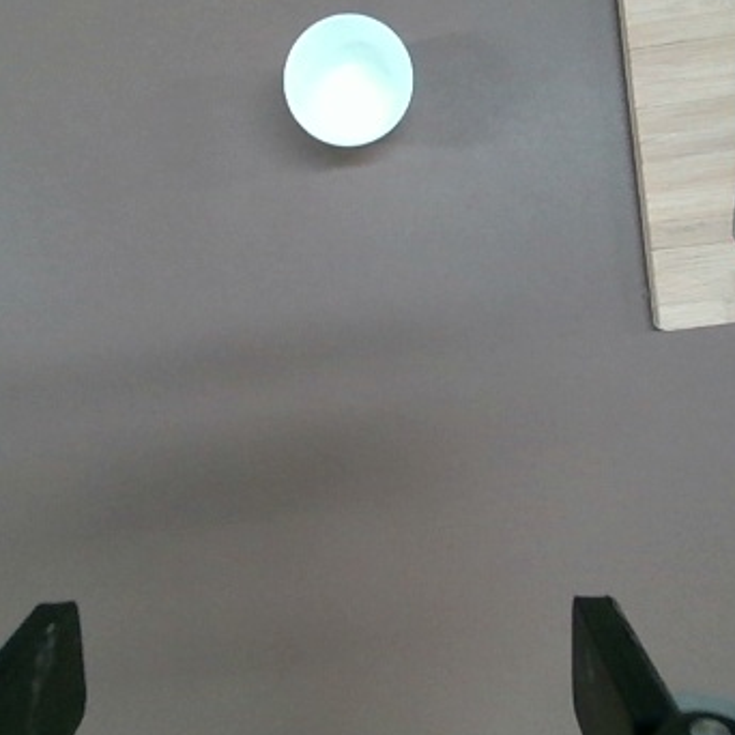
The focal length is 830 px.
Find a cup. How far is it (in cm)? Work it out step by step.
Location: (349, 69)
Endpoints: (302, 126), (395, 33)
Size in the image = sqrt((395 - 302)**2 + (126 - 33)**2) = 132 px
Real size ~ 7.8 cm
Depth = focal length * real size / size in the image = 830 * 7.8 / 132 = 49.0 cm
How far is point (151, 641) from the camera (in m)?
0.62
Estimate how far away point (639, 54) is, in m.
0.54
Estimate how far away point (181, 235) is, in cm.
58.6
